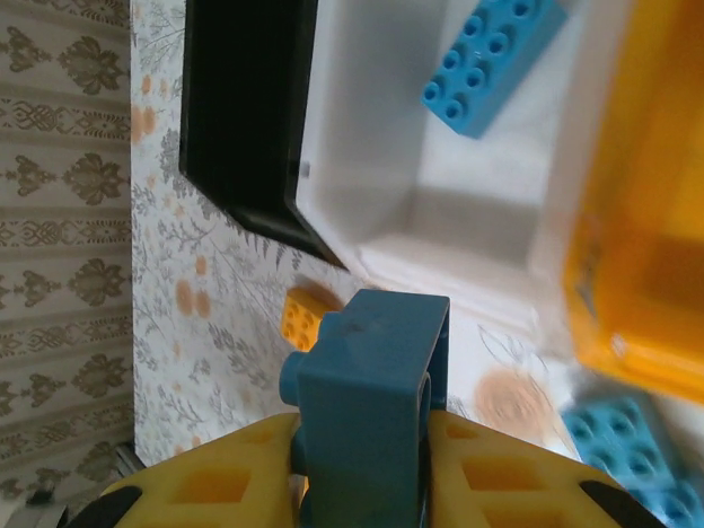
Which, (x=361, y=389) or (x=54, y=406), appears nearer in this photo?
(x=361, y=389)

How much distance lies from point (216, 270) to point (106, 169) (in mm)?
299

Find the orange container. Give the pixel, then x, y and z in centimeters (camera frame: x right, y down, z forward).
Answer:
(654, 221), at (11.8, -1.6, 16.9)

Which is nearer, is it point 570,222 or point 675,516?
point 570,222

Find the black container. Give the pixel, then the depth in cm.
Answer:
[243,108], 30.2 cm

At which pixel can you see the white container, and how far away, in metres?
(440, 211), 0.240 metres

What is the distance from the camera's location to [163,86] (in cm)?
46.0

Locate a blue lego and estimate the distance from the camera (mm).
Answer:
(372, 403), 69 mm

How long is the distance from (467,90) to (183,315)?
386mm

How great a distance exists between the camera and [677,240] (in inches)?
6.57

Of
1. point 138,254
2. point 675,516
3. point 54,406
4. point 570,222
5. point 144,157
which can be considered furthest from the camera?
point 54,406

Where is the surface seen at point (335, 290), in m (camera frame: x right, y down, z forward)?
(-0.011, 0.018, 0.307)

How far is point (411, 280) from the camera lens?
0.210m

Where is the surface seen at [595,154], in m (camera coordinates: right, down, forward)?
(0.066, -0.030, 0.118)

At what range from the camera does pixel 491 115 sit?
8.26 inches

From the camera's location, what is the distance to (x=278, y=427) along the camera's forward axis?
0.083 meters

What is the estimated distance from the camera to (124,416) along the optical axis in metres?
0.675

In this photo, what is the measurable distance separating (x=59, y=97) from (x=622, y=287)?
2.081 ft

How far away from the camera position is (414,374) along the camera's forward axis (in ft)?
0.231

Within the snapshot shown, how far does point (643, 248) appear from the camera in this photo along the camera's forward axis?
0.167 m

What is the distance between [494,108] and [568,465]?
17.8cm
